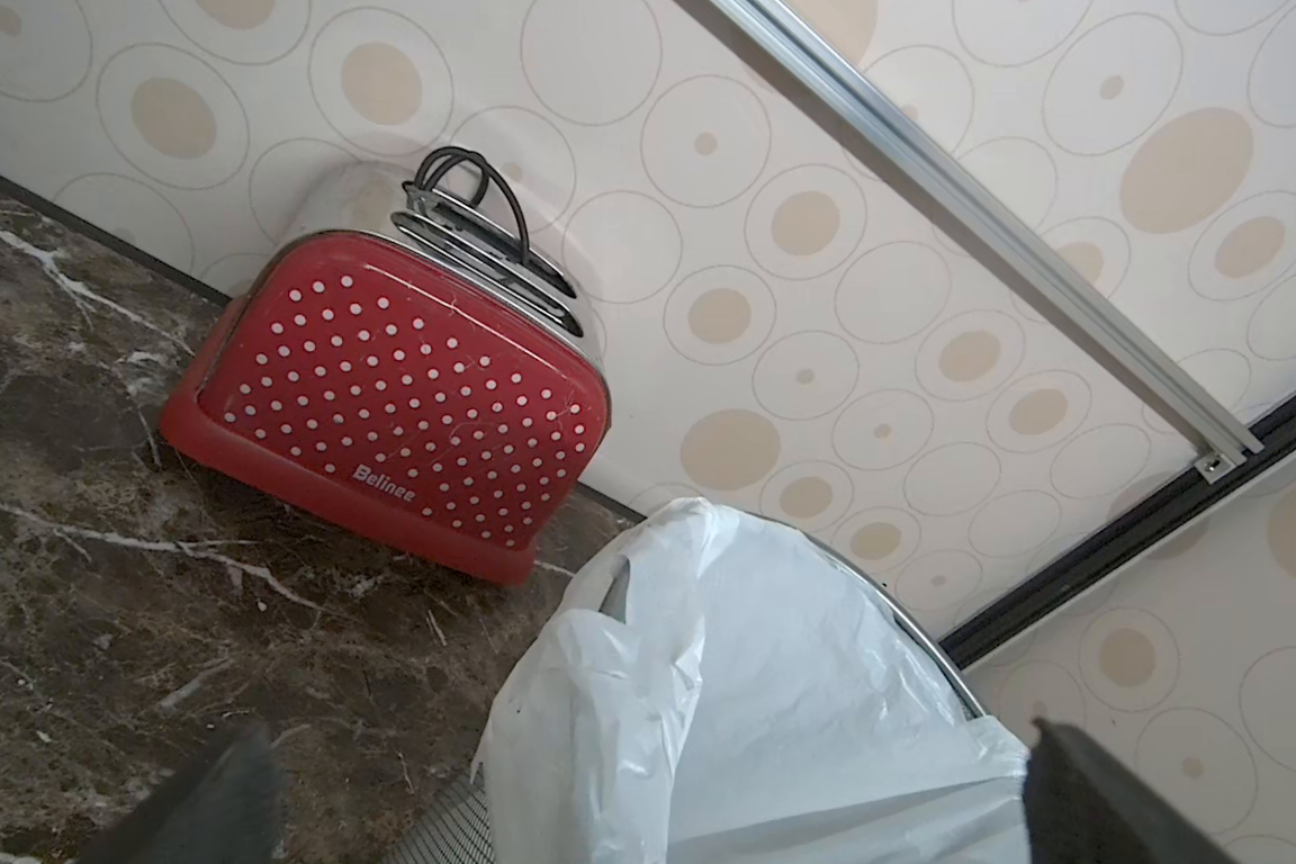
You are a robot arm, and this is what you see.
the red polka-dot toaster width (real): 23.9 cm
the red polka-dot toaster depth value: 48.7 cm
